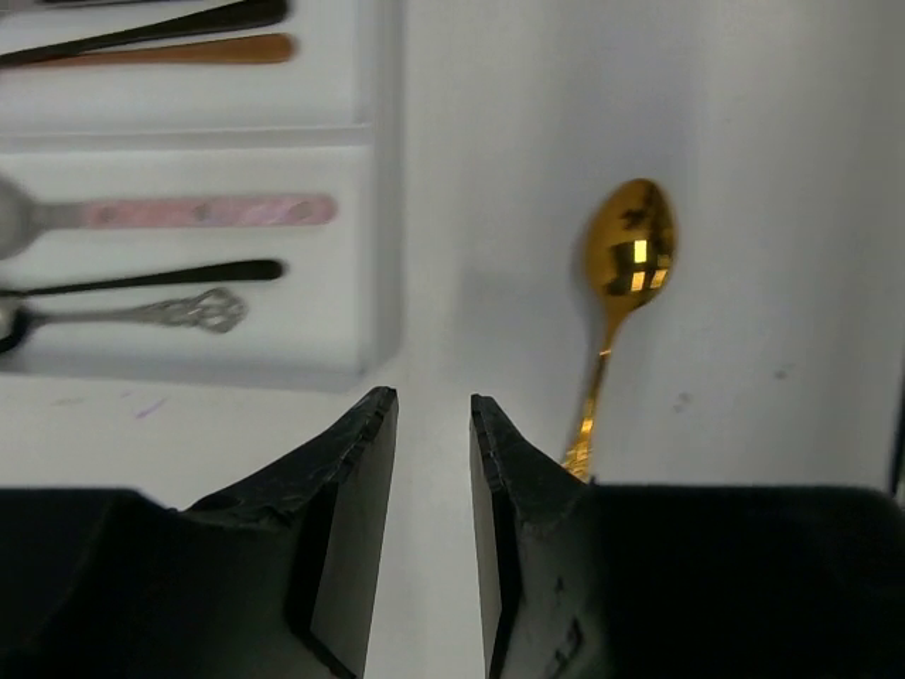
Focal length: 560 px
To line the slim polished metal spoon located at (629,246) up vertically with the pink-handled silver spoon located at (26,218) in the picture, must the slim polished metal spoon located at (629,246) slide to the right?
no

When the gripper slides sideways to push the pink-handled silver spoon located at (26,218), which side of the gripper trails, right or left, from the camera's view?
right

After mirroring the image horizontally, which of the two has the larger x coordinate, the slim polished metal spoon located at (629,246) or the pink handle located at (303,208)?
the pink handle

